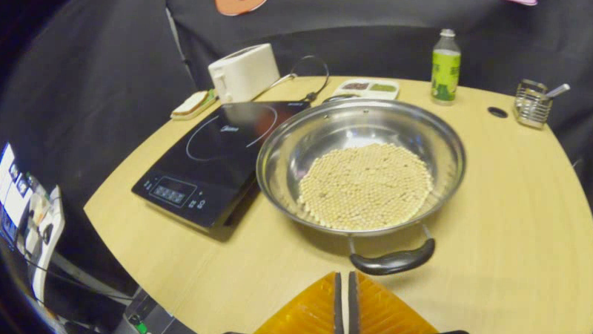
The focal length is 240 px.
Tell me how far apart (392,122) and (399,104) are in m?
0.038

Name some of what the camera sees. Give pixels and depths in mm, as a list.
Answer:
- table [517, 207]: 221 mm
- cooktop [210, 158]: 411 mm

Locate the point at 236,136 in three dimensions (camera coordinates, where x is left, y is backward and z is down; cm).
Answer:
(11.6, -44.6, -6.6)

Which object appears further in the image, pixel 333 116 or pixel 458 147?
pixel 333 116

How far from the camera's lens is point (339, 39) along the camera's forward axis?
0.709 m

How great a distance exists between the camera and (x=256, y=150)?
0.399 meters

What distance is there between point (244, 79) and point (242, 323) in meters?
0.672

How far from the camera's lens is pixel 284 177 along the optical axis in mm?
342

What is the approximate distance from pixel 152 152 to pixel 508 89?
1.166 m

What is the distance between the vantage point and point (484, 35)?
1.504 ft

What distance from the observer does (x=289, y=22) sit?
2.358 feet

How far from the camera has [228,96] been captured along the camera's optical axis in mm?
674

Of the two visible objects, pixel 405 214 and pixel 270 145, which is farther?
pixel 270 145

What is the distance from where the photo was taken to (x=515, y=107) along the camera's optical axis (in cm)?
37.3

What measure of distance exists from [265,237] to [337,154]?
0.619ft

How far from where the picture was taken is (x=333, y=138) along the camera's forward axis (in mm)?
396

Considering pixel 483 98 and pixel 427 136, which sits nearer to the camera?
pixel 427 136

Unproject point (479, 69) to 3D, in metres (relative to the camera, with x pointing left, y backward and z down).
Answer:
(-0.571, -0.546, -0.386)
